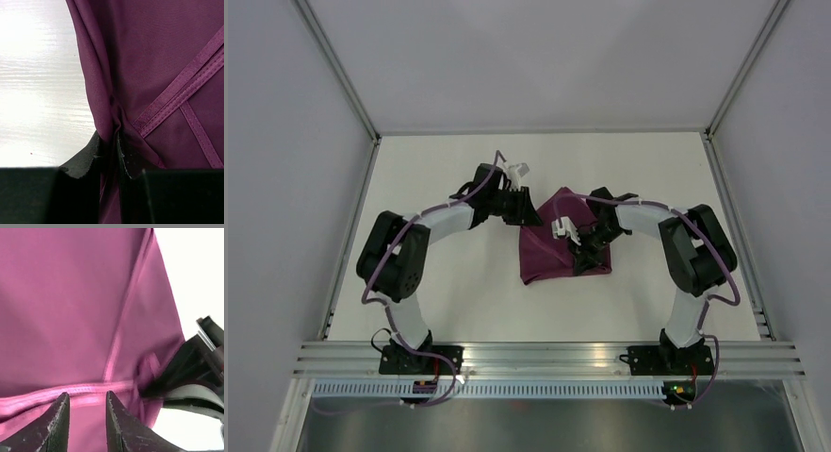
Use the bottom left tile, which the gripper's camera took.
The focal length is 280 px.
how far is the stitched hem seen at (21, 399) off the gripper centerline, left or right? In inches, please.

1.9 in to the left

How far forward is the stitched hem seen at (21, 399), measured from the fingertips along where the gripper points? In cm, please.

3.1 cm

